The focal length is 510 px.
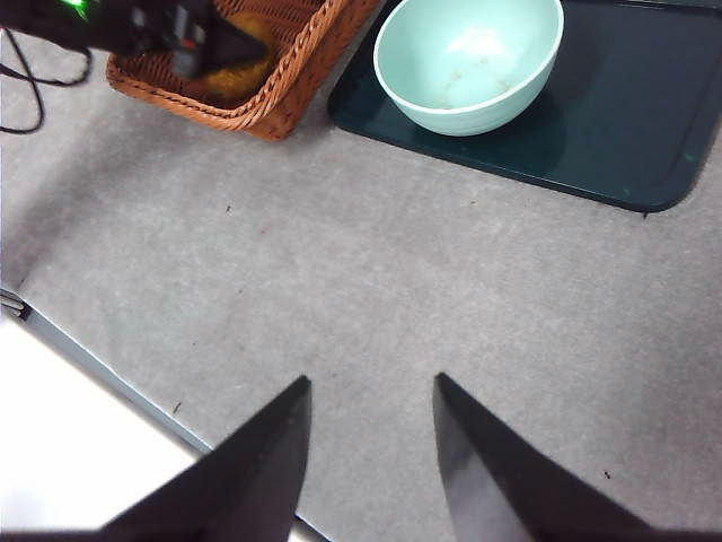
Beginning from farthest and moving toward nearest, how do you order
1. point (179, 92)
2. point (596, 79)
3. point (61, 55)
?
point (61, 55), point (179, 92), point (596, 79)

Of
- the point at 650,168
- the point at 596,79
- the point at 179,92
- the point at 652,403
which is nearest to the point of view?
the point at 652,403

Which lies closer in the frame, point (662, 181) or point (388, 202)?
point (662, 181)

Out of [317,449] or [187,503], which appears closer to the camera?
[187,503]

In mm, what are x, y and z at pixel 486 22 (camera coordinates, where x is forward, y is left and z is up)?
(373, -85, 181)

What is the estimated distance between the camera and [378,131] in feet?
1.288

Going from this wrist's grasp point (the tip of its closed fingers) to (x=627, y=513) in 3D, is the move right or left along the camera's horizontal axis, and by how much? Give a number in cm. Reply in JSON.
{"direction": "right", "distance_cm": 3.4}

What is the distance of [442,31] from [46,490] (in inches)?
17.35

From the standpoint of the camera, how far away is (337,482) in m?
0.304

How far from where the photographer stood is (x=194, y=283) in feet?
1.306

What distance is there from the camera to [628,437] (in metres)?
0.265

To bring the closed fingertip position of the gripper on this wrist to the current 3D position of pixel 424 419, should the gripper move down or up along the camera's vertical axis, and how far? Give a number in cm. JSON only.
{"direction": "down", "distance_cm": 5.9}

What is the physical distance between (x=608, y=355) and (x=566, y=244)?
0.234ft

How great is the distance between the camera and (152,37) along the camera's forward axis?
0.382 m

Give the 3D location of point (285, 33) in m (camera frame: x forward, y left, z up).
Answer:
(0.468, 0.077, 0.216)

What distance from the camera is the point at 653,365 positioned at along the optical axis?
274 mm

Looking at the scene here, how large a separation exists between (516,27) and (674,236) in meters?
0.180

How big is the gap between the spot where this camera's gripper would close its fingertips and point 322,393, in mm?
214

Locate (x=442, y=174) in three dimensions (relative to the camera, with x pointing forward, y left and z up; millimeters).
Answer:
(365, -52, 68)

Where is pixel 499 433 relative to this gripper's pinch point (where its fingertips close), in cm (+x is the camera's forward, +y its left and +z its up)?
(-3.2, -2.2, 0.0)

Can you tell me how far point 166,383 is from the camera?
370 mm

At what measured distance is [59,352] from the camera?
1.362 feet

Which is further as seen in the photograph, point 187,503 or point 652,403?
point 652,403

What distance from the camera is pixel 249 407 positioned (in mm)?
341

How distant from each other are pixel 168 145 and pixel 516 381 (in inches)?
14.56

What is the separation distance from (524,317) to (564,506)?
0.245 metres

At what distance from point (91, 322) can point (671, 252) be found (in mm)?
421
